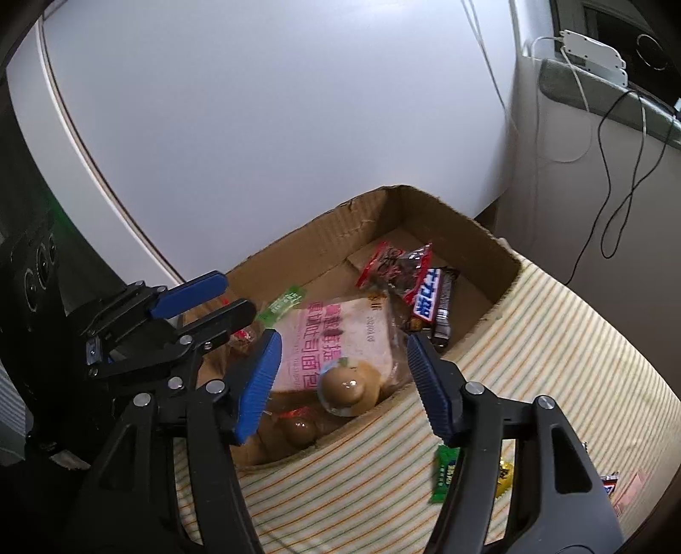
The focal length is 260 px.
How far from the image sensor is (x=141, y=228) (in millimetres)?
166

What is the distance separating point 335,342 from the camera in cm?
18.5

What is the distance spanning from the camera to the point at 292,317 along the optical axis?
0.706 feet

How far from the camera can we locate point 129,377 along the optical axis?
0.08 m

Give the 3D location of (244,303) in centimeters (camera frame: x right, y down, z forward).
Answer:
(-5.6, 1.9, 14.4)

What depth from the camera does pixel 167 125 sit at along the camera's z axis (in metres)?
0.14

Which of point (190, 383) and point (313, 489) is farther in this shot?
point (313, 489)

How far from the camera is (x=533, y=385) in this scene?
0.514 feet

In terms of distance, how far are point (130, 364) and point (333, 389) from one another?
0.12m

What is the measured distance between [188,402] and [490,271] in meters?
0.23

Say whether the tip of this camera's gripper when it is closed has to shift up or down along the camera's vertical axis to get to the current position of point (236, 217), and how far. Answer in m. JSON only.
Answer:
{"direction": "up", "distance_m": 0.083}

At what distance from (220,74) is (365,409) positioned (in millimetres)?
254

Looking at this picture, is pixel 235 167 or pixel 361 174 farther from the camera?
pixel 361 174

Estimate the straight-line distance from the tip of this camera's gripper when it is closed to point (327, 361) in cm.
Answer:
5.5

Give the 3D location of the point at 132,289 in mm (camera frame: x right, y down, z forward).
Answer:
(-148, 14, 141)

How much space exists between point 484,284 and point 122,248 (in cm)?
31.5

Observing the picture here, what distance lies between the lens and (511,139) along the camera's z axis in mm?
403

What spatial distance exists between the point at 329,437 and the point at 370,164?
254 millimetres

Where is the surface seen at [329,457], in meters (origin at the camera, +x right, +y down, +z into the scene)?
(-0.010, 0.144, 0.164)

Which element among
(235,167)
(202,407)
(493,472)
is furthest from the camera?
(235,167)

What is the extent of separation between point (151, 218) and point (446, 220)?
0.26 meters

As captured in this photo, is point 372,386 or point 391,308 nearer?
point 372,386

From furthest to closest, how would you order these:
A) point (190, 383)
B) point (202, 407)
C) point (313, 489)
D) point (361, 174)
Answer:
1. point (361, 174)
2. point (313, 489)
3. point (190, 383)
4. point (202, 407)

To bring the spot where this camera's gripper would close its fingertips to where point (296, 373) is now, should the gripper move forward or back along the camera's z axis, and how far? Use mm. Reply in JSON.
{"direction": "forward", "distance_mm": 49}

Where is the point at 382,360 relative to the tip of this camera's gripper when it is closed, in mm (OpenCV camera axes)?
(27, 26, 44)

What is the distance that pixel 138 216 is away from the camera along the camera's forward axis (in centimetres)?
16.0

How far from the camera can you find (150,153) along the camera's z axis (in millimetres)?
142
